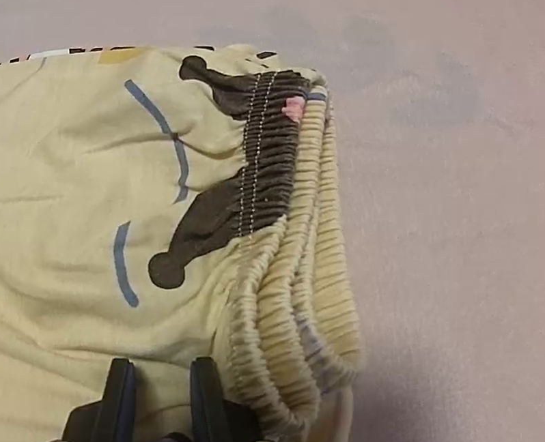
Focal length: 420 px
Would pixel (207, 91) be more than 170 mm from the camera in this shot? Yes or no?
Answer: no
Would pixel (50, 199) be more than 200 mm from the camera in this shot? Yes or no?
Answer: no
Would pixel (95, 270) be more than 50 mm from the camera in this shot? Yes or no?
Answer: yes
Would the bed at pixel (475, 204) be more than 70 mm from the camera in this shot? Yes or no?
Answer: yes
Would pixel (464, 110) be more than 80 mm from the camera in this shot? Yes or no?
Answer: yes
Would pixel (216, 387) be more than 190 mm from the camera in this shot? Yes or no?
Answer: no
